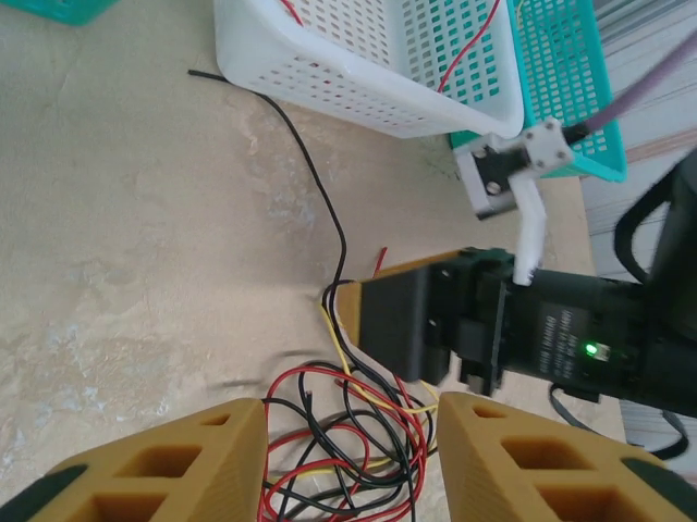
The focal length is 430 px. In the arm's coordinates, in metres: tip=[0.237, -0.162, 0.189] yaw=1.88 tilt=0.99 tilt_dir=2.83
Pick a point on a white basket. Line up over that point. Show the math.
White basket: pixel (364, 62)
Spot straight below the gripper: (126, 394)
Error right in the image ≈ 0.066 m
Error up in the image ≈ 0.175 m
Image right, in the arm's axes = (cos(yaw), sin(yaw)) = (cos(1.88), sin(1.88)) = (-0.304, 0.953)
Image up, in the arm's axes = (-sin(yaw), cos(yaw)) = (-0.953, -0.304)
Move = error right · image right + error up · image up = 0.066 · (-0.304, 0.953) + 0.175 · (-0.953, -0.304) = (-0.187, 0.010) m
Goal = tip + move = (0.237, -0.162) + (-0.187, 0.010) = (0.050, -0.152) m
Length of the move = √((-0.187)² + 0.010²) = 0.187 m
Lined up already (within 0.02 m)? 0.187 ≥ 0.02, so no
